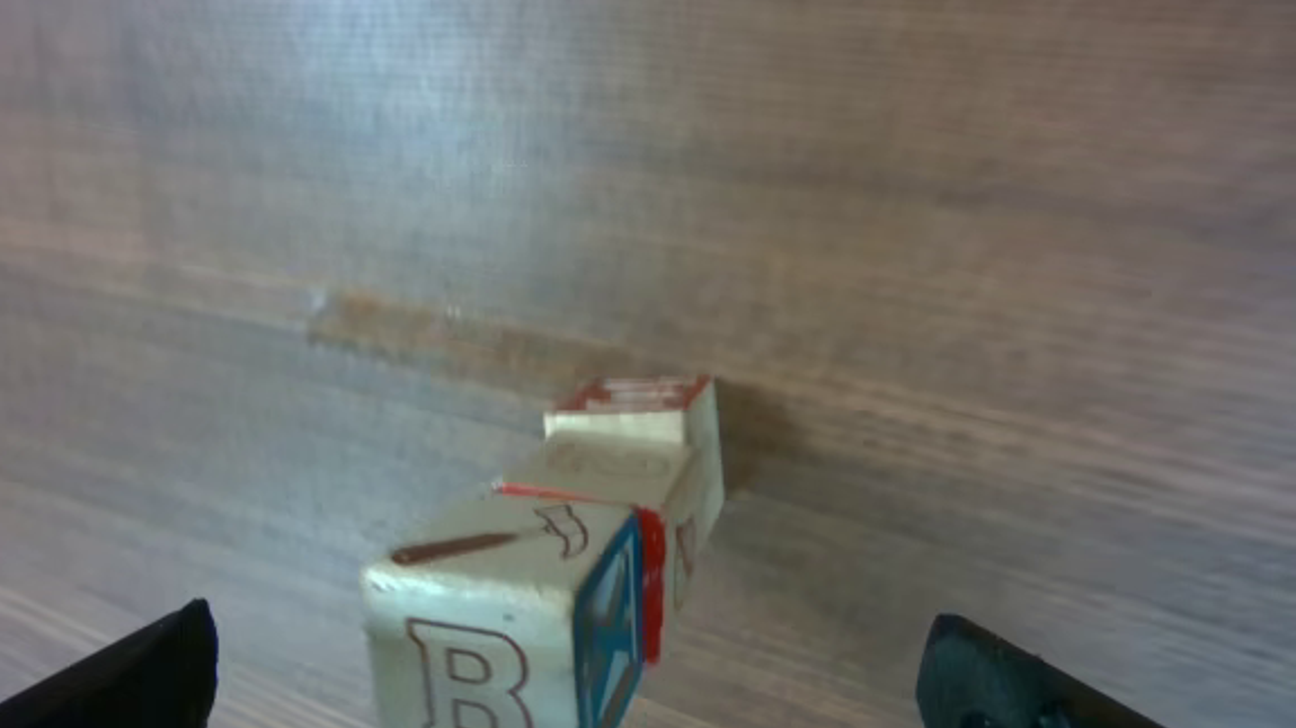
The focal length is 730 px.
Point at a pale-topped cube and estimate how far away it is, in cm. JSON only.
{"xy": [501, 598], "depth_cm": 9.0}
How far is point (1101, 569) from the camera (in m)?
0.147
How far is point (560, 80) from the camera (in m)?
0.162
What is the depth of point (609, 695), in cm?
10.0
